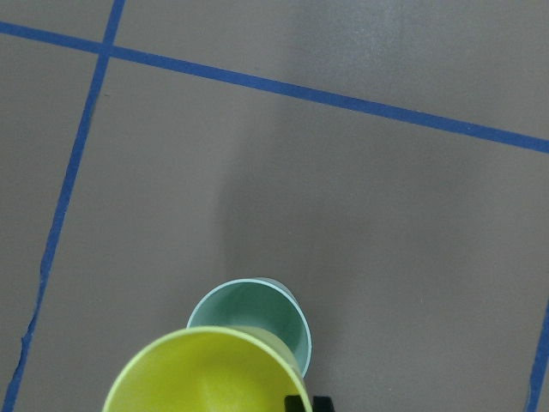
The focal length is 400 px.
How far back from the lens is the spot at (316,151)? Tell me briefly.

32.1 cm or so.

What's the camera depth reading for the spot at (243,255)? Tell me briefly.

I'd say 32.2 cm.

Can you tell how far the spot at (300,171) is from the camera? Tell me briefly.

About 32.2 cm from the camera.

